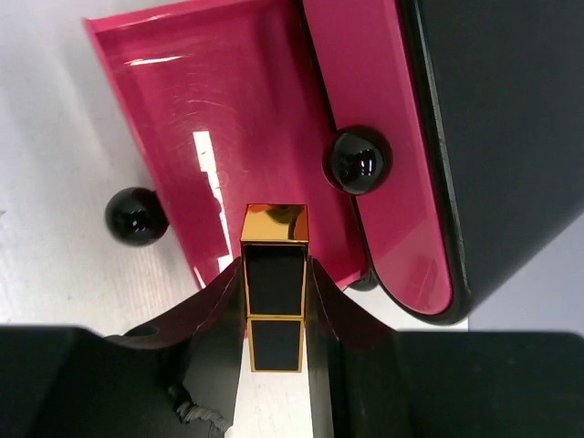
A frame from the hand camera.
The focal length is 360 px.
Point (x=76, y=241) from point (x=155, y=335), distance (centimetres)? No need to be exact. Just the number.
20
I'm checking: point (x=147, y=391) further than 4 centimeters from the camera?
yes
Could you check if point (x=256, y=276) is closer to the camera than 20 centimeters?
yes
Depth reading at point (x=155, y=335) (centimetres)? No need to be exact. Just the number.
7
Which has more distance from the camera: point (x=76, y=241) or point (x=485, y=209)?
point (x=76, y=241)
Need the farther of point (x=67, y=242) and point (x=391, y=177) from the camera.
point (x=67, y=242)
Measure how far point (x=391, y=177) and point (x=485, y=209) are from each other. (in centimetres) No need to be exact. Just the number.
4
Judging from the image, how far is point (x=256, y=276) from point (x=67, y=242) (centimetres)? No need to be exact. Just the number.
17
